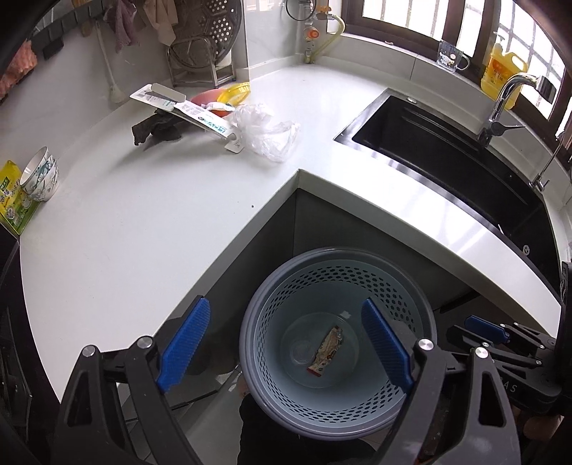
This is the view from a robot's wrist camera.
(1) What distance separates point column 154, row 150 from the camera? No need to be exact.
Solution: 0.32 m
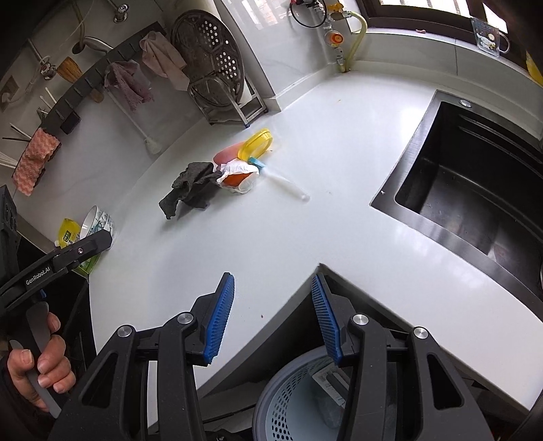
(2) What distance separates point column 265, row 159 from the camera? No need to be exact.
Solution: 0.37 m
